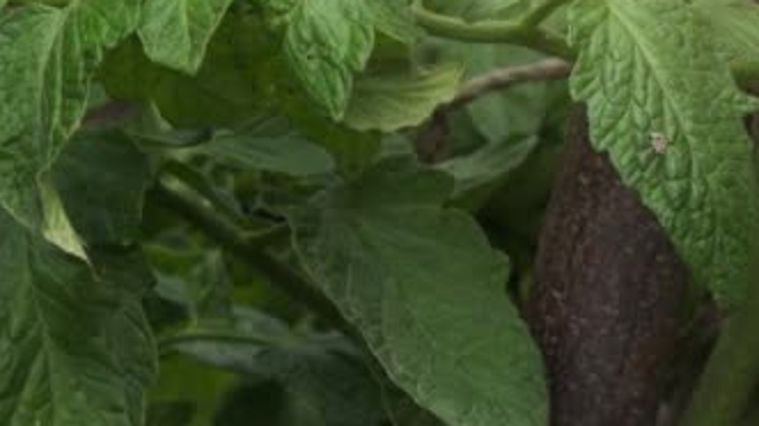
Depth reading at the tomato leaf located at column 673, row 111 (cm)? ~67.0 cm
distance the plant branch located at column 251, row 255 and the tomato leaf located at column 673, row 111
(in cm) ~17.3 cm
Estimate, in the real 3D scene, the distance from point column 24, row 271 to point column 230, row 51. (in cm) ~6.8 cm
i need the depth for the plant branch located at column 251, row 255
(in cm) ~80.3 cm
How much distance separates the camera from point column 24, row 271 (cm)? ~71.8 cm
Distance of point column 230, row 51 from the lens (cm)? ~71.4 cm
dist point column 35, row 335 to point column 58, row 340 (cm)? ~0.5 cm
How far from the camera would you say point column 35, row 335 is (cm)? ~71.7 cm
